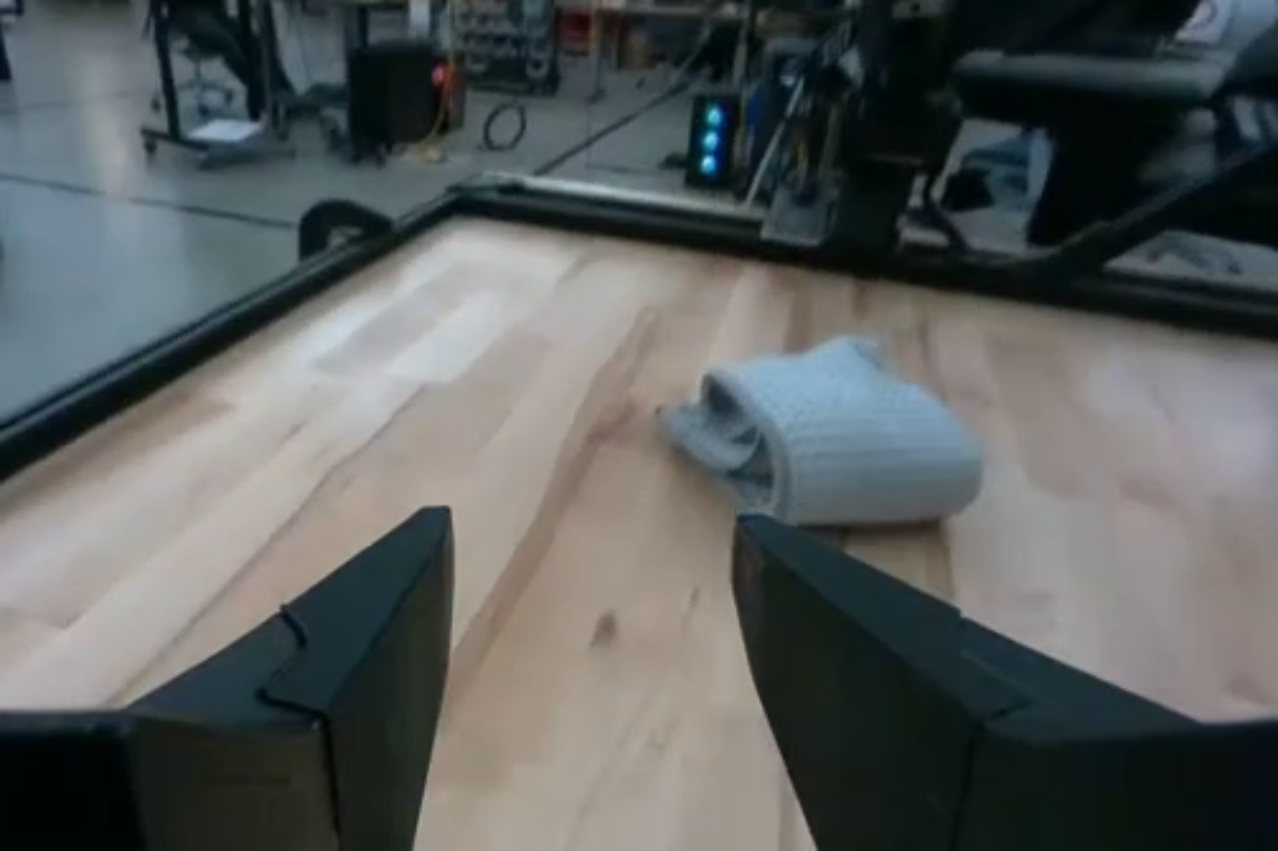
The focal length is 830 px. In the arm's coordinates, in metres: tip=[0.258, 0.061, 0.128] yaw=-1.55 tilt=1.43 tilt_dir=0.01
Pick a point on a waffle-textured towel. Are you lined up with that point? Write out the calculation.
Waffle-textured towel: at (832, 443)
Where the gripper would land if it went straight down: below the image
Offset right in the image ≈ 0.107 m
Offset up in the image ≈ 0.168 m
Image right, in the arm's axes = (cos(yaw), sin(yaw)) = (cos(-1.55), sin(-1.55)) = (0.021, -1.000)
Image up, in the arm's axes = (-sin(yaw), cos(yaw)) = (1.000, 0.021)
Move = offset right × image right + offset up × image up = 0.107 × (0.021, -1.000) + 0.168 × (1.000, 0.021) = (0.170, -0.103) m
Target = tip + move = (0.258, 0.061) + (0.170, -0.103) = (0.428, -0.042) m
Distance to move = √(0.170² + (-0.103)²) = 0.199 m
Lined up (within 0.02 m)? 0.199 ≥ 0.02, so no
